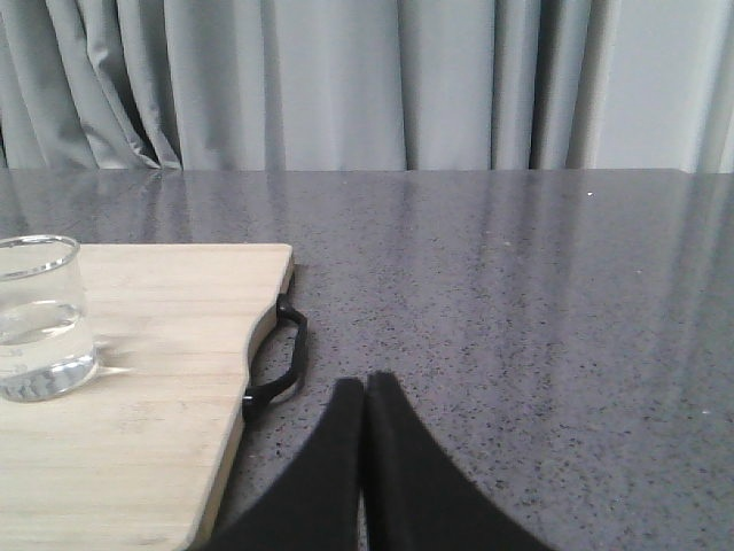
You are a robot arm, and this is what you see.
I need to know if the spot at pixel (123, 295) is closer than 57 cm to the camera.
Yep.
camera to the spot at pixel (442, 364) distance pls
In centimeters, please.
30.4 cm.
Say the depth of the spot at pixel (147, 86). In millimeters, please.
689 mm.
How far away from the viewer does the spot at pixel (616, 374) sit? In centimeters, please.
29.4 cm.
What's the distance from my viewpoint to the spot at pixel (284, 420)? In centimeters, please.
26.0 cm.
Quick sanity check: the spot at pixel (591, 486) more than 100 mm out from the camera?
Yep.
